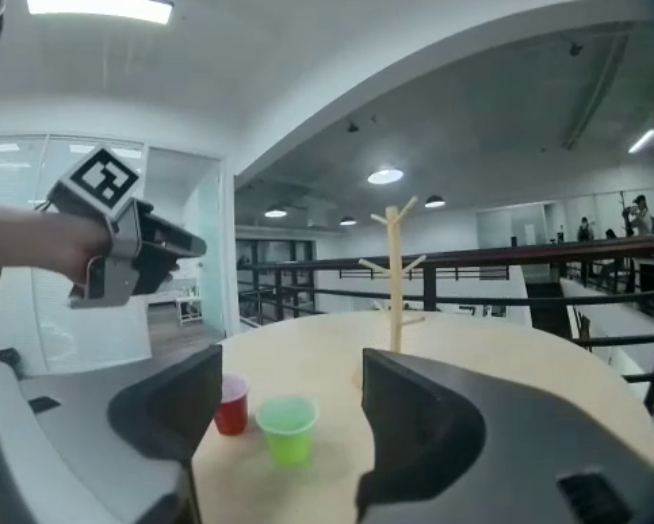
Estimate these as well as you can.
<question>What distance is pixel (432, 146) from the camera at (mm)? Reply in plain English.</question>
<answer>Pixel (432, 146) has a depth from the camera of 3603 mm.</answer>
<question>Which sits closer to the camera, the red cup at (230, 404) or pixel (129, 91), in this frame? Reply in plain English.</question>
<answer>In this photo, of the red cup at (230, 404) and pixel (129, 91), the one closer to the camera is the red cup at (230, 404).</answer>
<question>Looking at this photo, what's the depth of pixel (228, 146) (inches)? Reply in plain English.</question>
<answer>In camera coordinates, pixel (228, 146) has a depth of 79.4 in.</answer>
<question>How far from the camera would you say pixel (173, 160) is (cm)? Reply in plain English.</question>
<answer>From where the picture was taken, pixel (173, 160) is about 170.2 cm away.</answer>
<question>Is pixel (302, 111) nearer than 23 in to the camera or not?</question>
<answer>no</answer>
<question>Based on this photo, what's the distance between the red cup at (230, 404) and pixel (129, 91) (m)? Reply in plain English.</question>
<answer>As the crow flies, the red cup at (230, 404) to pixel (129, 91) is 2.949 m.</answer>
